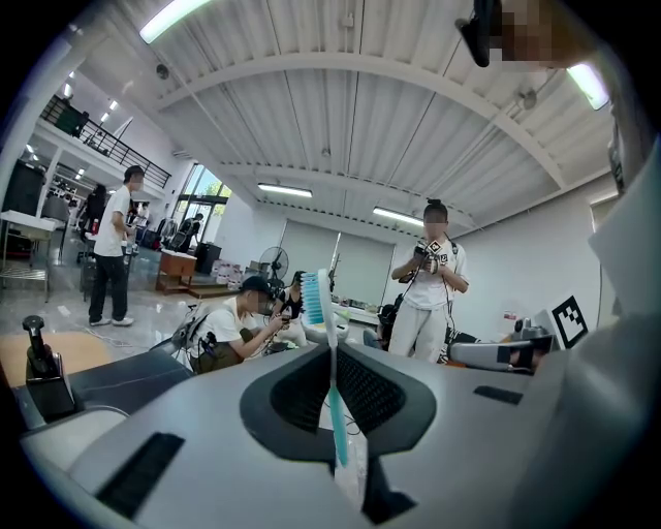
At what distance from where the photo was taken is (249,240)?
13.228 ft

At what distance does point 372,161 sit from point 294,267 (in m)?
3.068

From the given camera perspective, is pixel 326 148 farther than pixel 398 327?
Yes

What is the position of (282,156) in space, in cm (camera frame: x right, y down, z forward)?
(-86.0, -193.4, 234.9)

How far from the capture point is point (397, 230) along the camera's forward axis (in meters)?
4.254

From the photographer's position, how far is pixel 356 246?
14.060 feet

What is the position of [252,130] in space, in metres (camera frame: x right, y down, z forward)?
(-1.198, -2.064, 1.774)

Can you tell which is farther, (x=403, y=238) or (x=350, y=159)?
(x=403, y=238)

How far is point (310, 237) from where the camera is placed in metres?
4.186

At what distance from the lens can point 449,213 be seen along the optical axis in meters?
2.446

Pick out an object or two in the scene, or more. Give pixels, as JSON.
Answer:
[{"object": "toothbrush", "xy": [336, 413]}]

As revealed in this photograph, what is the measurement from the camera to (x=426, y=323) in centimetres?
92.7

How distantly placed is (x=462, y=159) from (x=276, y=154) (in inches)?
111.65

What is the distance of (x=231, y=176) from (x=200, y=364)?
3927 mm

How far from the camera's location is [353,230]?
13.865 ft

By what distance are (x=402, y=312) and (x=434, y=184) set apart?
87.85 inches

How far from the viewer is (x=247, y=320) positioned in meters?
1.105
